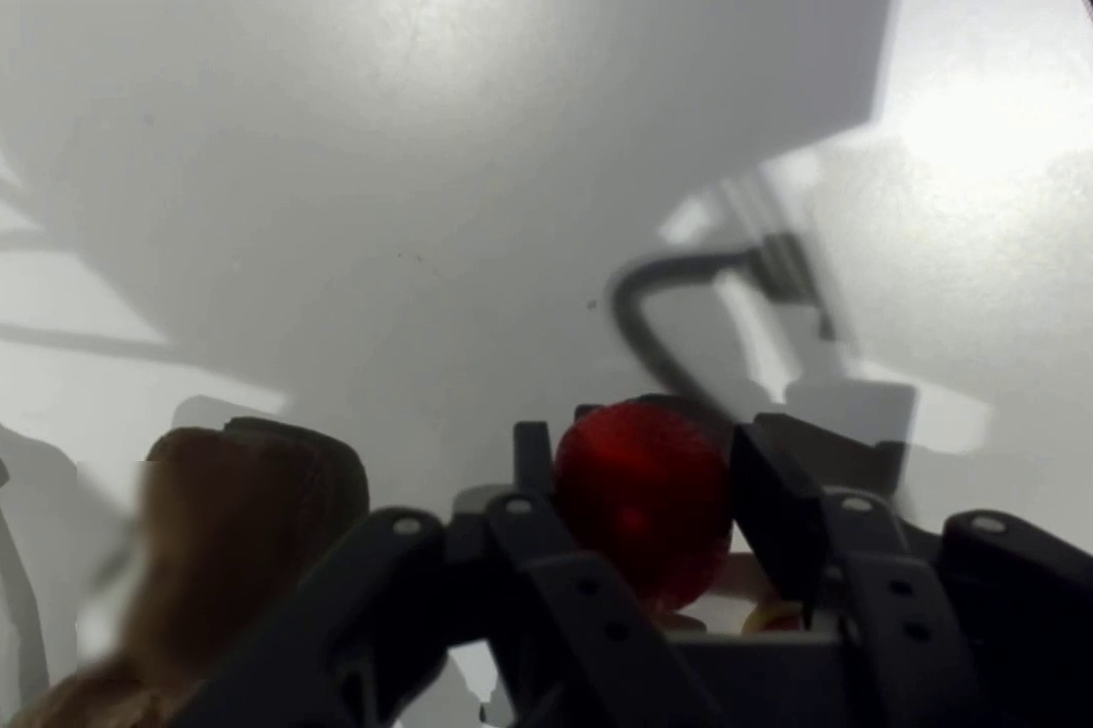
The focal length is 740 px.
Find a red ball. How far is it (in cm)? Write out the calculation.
Pixel: (643, 507)
Edges: (576, 423), (722, 565)
Apparent size = √((722 - 576)² + (565 - 423)²) = 204 px
Actual size ≈ 4.2 cm
Distance from the camera = focal length · actual size / apparent size = 740 · 4.2 / 204 = 15.2 cm
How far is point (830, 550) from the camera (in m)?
0.112
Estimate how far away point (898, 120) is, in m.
0.153
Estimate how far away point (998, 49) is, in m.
0.145
